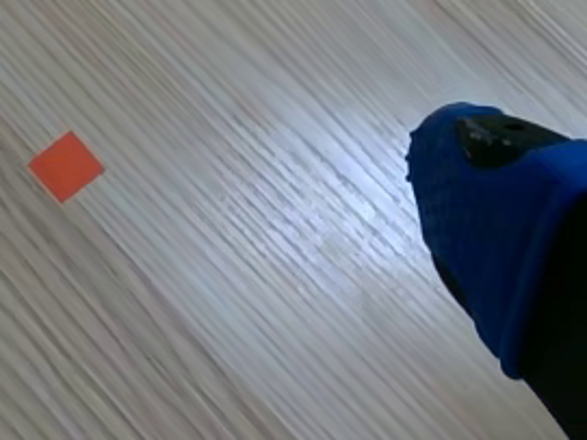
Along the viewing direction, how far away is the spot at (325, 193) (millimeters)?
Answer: 322 millimeters.
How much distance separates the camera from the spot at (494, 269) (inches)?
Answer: 4.1 inches.
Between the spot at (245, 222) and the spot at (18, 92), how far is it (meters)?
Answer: 0.095 meters.
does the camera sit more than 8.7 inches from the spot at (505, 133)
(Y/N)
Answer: N.
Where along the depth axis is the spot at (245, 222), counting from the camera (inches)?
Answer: 12.2 inches.
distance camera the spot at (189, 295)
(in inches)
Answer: 11.8 inches.
